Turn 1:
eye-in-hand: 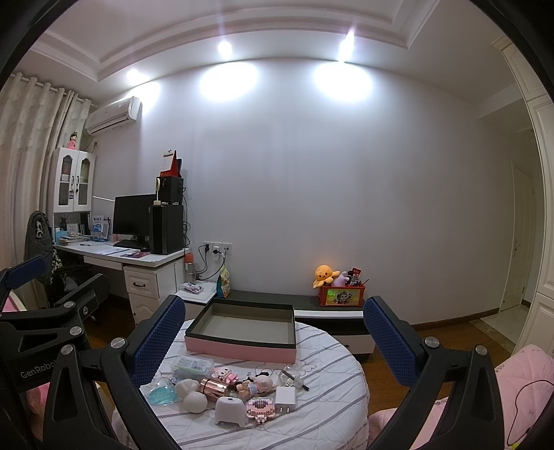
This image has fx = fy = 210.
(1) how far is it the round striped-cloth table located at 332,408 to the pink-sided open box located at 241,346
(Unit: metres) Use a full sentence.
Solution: The round striped-cloth table located at 332,408 and the pink-sided open box located at 241,346 are 0.25 m apart.
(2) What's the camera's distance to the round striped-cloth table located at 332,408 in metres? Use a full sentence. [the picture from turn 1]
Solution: The distance from the camera to the round striped-cloth table located at 332,408 comes out to 0.29 m.
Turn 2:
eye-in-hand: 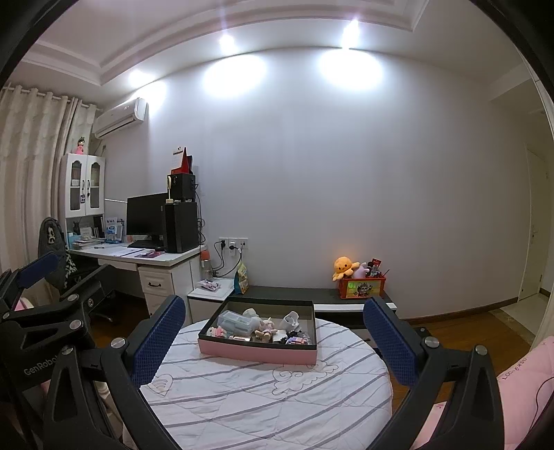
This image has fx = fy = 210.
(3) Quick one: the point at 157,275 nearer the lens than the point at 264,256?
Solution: yes
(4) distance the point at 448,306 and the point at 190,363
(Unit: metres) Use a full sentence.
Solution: The segment joining the point at 448,306 and the point at 190,363 has a length of 2.16 m.
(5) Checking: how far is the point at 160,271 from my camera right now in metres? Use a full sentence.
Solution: As far as I can tell, the point at 160,271 is 1.22 m from the camera.
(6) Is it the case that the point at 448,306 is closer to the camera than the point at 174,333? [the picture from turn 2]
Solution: no
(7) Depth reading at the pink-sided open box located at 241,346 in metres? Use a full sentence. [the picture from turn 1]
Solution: Looking through the camera, the pink-sided open box located at 241,346 is about 0.45 m away.
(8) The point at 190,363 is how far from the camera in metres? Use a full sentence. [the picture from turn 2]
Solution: The distance from the camera to the point at 190,363 is 0.39 m.
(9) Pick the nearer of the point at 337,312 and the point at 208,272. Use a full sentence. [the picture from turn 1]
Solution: Between the point at 337,312 and the point at 208,272, the one that comes first in depth is the point at 337,312.
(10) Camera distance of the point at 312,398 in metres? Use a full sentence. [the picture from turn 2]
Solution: From where the picture was taken, the point at 312,398 is about 0.31 m away.
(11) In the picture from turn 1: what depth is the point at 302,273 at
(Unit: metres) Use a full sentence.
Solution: The distance between the lens and the point at 302,273 is 1.64 m.
